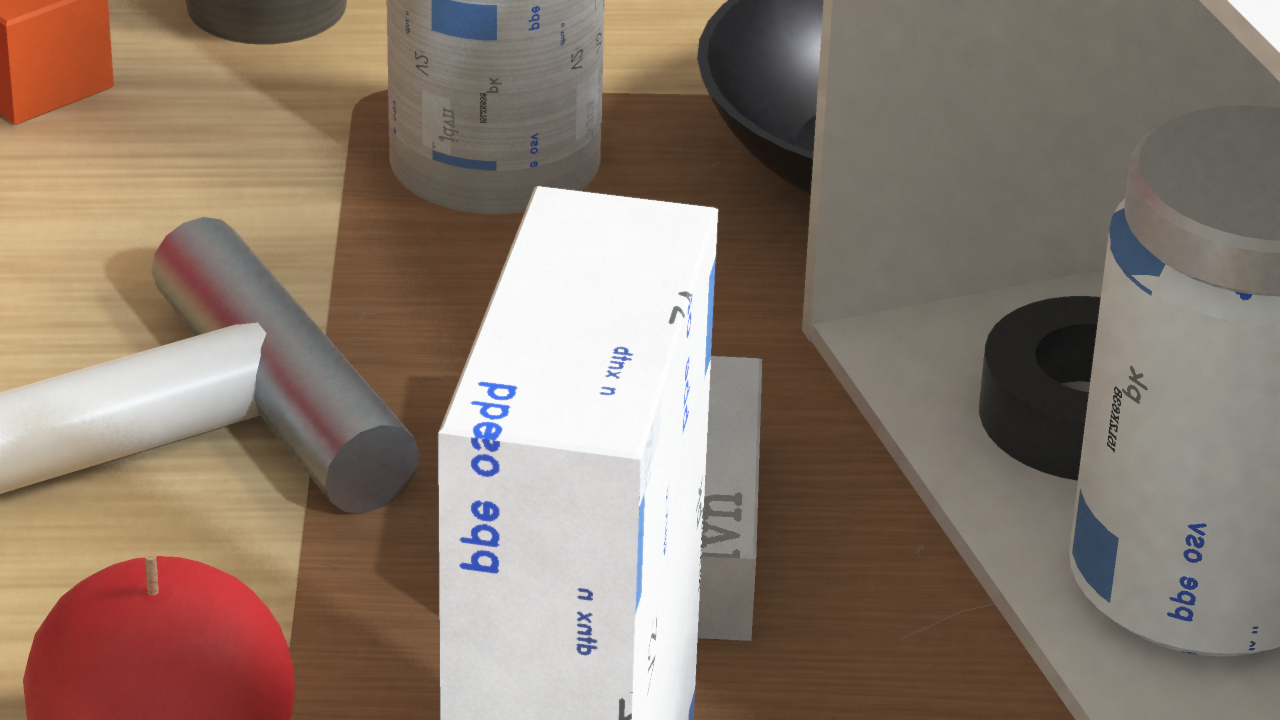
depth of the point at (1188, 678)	84.9 cm
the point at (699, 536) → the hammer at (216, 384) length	20.9 cm
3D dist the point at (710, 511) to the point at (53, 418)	17.2 cm
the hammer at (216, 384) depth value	91.4 cm
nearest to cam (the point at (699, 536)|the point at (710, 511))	The point at (699, 536)
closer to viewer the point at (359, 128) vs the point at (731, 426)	The point at (731, 426)
